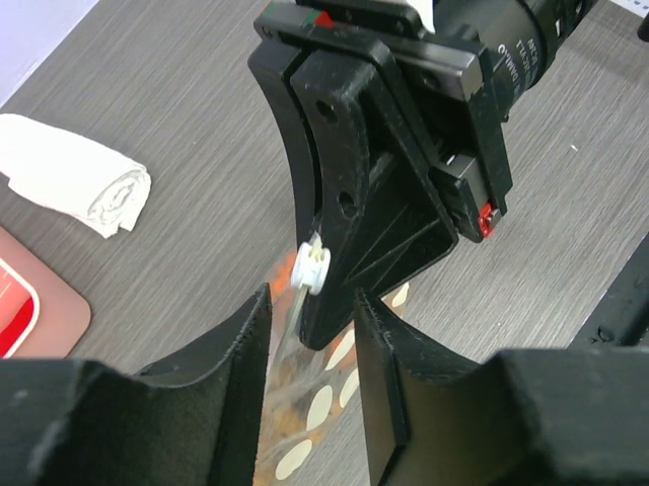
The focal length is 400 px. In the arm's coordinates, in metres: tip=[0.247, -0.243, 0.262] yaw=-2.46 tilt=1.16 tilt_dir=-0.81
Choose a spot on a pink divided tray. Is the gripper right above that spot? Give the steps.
Pink divided tray: pixel (44, 314)
Where the gripper would land: (319, 296)
Offset right in the image ≈ -0.282 m
Offset up in the image ≈ 0.015 m, ignoring height (the point only appears below the landing spot because of the viewpoint)
Image right, in the arm's axes = (cos(yaw), sin(yaw)) = (cos(-2.46), sin(-2.46)) = (-0.777, -0.630)
Image up, in the arm's axes = (-sin(yaw), cos(yaw)) = (0.630, -0.777)
Move = offset right × image right + offset up × image up = -0.282 × (-0.777, -0.630) + 0.015 × (0.630, -0.777) = (0.229, 0.166) m
New position = tip + move = (0.247, -0.243) + (0.229, 0.166) = (0.476, -0.077) m
Length of the move = √(0.229² + 0.166²) = 0.283 m
Lined up (within 0.02 m)? 0.283 ≥ 0.02, so no
